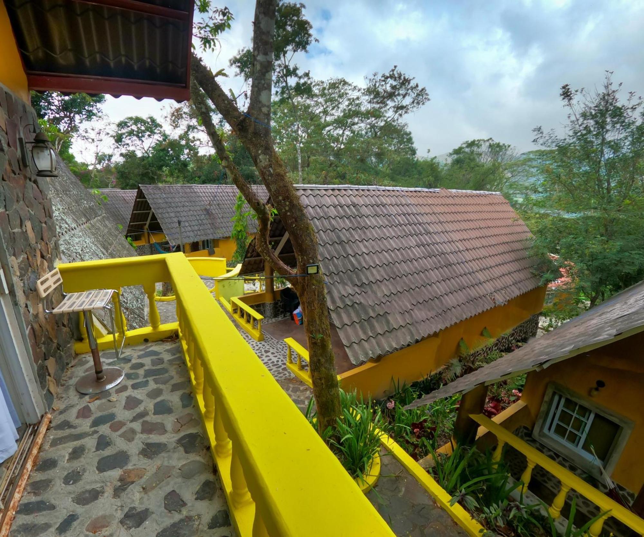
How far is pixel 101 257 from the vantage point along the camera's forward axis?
603cm

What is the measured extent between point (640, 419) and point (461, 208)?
247 inches

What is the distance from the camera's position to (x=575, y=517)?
3270 millimetres

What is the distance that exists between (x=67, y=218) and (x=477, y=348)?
28.9 feet

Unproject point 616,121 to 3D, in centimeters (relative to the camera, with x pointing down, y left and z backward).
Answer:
(-379, -759, -757)

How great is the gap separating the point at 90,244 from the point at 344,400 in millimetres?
5954

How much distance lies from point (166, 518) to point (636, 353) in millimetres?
4085

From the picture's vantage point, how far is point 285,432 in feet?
3.37

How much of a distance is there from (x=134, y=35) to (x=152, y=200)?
13529mm

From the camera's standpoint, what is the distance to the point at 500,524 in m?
2.46

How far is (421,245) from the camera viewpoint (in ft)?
20.0

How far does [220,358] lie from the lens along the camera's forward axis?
57.1 inches

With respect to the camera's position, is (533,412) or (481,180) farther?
(481,180)

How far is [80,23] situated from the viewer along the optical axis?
2.20m

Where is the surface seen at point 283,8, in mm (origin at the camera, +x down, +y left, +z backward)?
(-7304, 1080, -8258)

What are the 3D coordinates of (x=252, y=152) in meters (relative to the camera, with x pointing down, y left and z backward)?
(-1.06, 0.64, -2.70)

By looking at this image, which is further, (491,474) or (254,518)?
(491,474)

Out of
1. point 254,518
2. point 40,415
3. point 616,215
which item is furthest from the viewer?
point 616,215

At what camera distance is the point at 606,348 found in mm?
3049

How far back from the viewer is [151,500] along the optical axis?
170cm

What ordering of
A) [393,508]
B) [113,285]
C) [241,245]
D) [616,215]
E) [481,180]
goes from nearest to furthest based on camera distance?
1. [393,508]
2. [113,285]
3. [616,215]
4. [241,245]
5. [481,180]

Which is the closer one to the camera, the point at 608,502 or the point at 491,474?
the point at 608,502

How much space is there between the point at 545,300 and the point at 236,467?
11.8m
